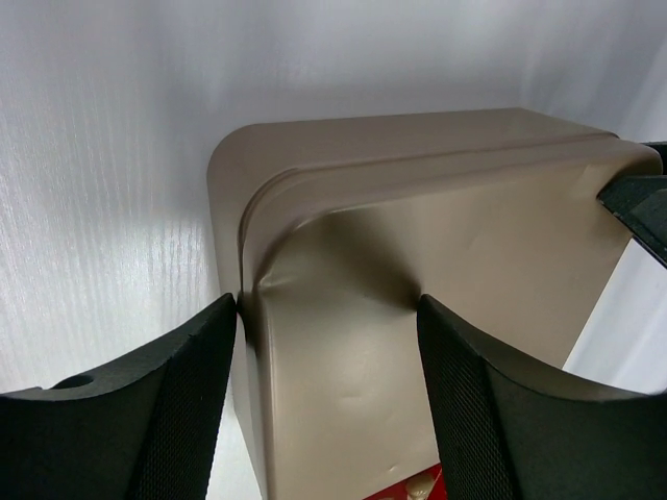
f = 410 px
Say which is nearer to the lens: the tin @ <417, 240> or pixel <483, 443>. pixel <483, 443>
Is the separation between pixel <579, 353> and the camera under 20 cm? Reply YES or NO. NO
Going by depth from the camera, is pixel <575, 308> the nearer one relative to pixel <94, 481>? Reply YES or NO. NO
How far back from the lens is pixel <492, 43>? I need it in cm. 18.4
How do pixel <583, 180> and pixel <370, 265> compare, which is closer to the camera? pixel <370, 265>
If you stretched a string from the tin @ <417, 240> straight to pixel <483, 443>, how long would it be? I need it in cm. 6.2
